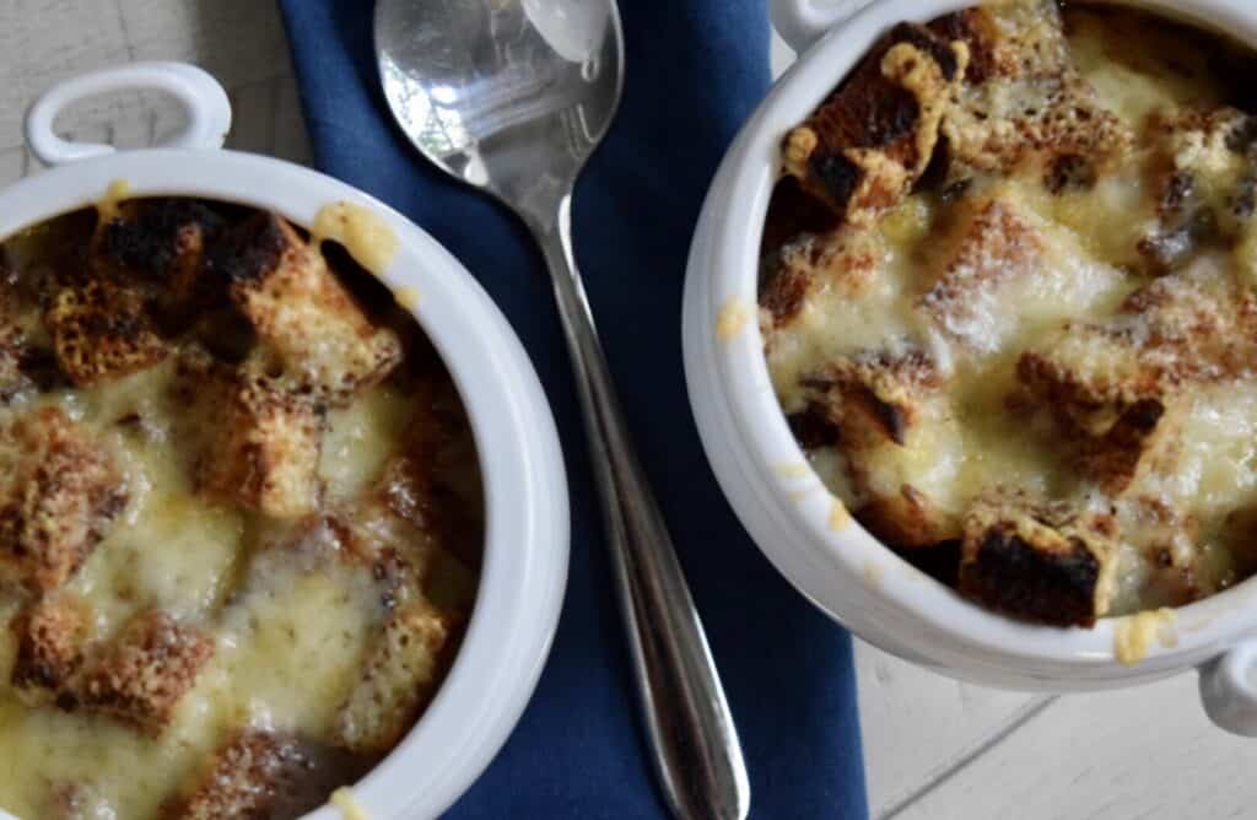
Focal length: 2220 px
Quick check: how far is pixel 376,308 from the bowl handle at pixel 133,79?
About 6.4 centimeters
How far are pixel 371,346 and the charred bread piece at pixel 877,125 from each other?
About 9.5 centimeters
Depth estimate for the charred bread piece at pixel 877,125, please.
About 38.0 centimeters
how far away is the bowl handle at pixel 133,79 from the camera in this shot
About 41.0 centimeters
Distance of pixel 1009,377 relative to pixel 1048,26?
About 6.5 centimeters
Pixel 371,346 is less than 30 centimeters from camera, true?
No
